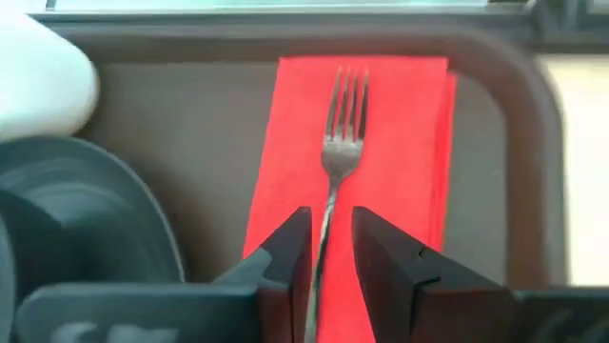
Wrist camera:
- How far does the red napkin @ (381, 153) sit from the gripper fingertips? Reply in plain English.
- About 8.5 centimeters.
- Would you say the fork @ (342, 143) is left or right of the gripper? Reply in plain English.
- Hmm, right.
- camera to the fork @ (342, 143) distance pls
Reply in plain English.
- I'd say 19.1 centimeters.
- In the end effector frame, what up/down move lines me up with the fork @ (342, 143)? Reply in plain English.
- Should be 0.4 centimeters up.
